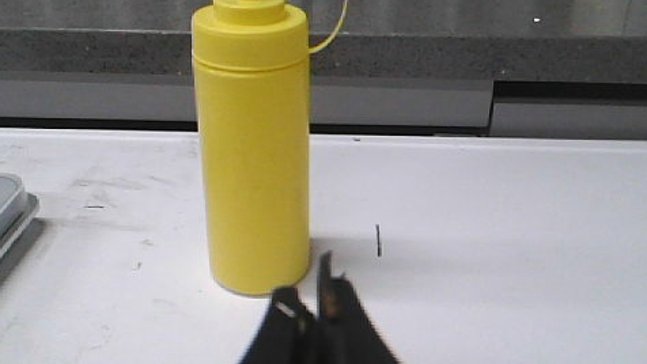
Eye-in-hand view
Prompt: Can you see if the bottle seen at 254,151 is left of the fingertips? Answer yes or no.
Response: Yes.

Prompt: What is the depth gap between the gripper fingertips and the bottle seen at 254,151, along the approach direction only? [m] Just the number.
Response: 0.234

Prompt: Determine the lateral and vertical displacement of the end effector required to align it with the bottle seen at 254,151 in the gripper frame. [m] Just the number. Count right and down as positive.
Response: [-0.030, 0.053]

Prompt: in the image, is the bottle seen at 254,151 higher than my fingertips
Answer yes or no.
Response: Yes.

